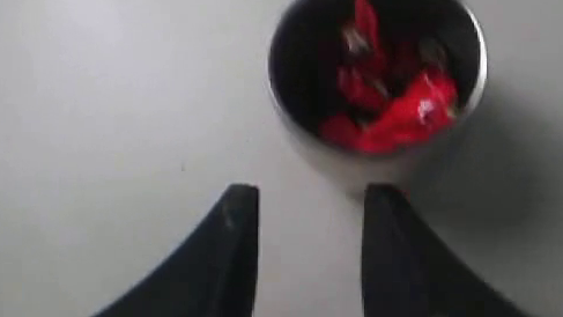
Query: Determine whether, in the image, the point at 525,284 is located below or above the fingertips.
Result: In the image, the point at 525,284 is below the fingertips.
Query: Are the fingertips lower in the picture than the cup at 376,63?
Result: Yes.
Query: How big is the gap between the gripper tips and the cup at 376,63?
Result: 8.0 cm in a straight line.
